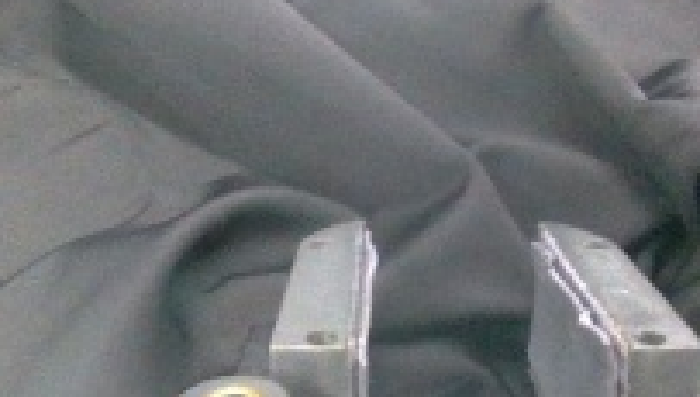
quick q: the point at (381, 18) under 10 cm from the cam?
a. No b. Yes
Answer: a. No
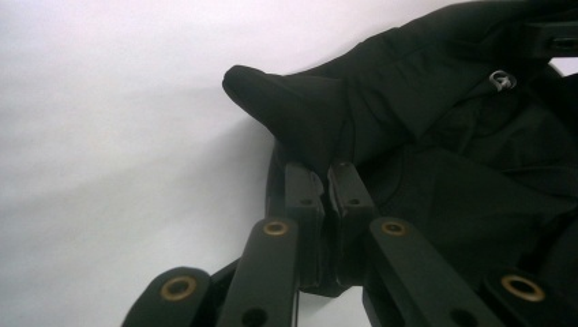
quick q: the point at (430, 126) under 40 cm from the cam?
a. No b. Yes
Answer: b. Yes
